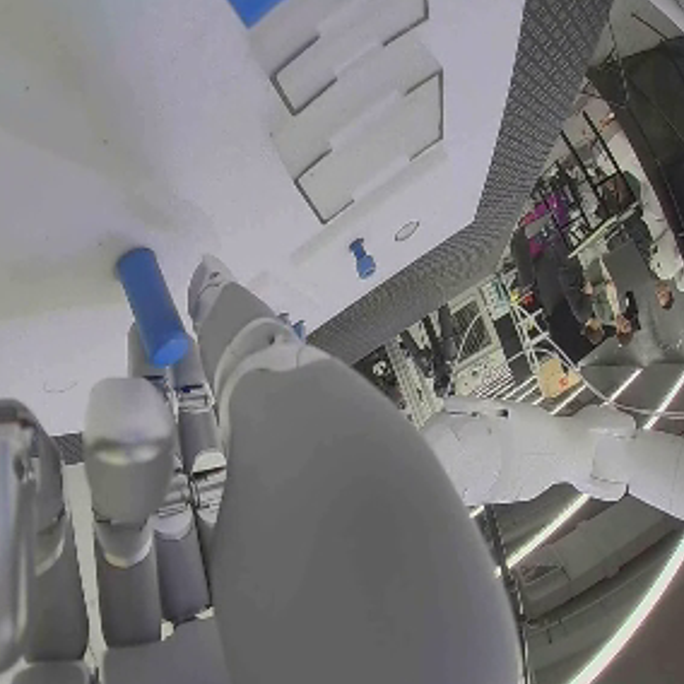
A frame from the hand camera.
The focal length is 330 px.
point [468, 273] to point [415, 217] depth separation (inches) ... 12.4
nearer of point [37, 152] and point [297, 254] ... point [37, 152]
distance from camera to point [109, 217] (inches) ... 3.8
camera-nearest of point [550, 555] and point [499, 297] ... point [550, 555]
